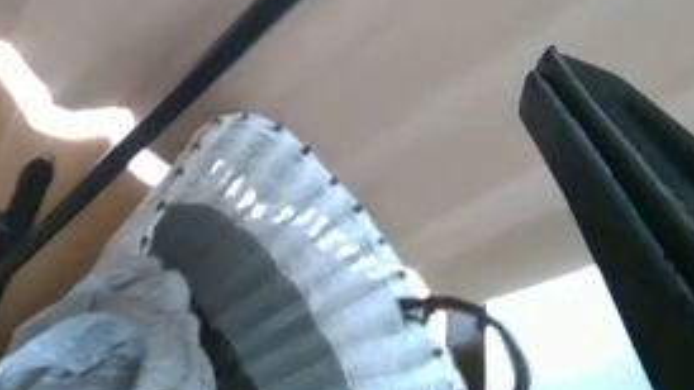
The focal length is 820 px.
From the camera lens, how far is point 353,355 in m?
0.845

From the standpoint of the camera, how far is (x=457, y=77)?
99.1 cm

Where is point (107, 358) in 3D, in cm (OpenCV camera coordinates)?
(-16.5, 11.3, 55.6)

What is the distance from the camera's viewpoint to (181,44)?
93.9 centimetres

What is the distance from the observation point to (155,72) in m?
0.989

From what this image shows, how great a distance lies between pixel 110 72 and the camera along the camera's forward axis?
0.997 m

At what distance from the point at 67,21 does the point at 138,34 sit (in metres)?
0.088

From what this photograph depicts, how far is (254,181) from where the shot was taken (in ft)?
2.570

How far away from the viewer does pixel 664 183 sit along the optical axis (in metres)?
0.142

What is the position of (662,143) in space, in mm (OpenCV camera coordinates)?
(51, -9, 149)

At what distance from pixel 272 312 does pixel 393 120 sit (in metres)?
0.336

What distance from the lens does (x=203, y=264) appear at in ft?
2.763

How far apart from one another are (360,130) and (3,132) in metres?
0.468

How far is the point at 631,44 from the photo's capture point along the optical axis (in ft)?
3.021

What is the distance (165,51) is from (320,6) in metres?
0.200

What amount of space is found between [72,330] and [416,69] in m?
0.564

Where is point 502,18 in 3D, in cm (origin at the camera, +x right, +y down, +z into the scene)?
(16.1, -18.9, 90.5)
